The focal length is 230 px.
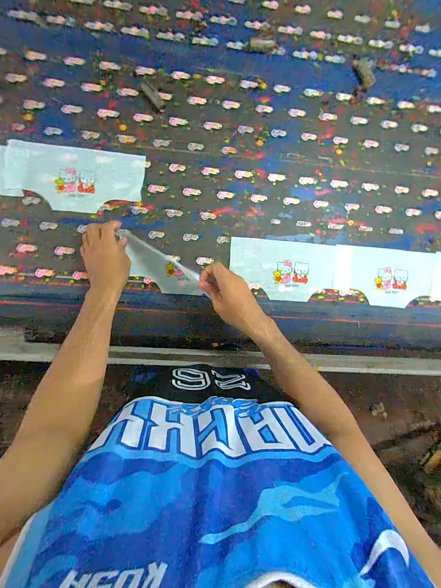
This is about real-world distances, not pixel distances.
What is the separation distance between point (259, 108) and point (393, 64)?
368mm

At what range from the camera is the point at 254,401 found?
354 millimetres

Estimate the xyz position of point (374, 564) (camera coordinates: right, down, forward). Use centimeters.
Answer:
(11.1, 19.5, 15.6)

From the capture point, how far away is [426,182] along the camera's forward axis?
22.18 inches

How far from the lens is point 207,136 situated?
531 millimetres

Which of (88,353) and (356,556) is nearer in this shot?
(356,556)

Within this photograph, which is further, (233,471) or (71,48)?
(71,48)

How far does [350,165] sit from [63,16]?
714 mm

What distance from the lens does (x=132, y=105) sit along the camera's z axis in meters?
0.522

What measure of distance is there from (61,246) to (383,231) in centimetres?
74.7

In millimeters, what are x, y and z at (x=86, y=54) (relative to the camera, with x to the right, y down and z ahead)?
(-292, -522, 517)

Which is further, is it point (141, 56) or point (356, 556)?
point (141, 56)

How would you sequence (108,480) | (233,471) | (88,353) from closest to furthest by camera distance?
(108,480) → (233,471) → (88,353)

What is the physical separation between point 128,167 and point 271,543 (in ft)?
2.055

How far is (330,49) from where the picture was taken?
21.98 inches

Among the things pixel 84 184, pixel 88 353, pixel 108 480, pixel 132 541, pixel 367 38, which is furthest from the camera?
pixel 367 38

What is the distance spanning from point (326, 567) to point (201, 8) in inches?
36.63

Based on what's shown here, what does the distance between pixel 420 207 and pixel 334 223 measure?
0.222 m

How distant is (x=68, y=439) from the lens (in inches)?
12.18

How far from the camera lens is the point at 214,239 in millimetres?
521

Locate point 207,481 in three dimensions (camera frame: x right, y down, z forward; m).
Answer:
(-0.011, 0.165, 0.194)

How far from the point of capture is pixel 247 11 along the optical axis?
1.804ft

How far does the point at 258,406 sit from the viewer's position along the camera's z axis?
13.32 inches
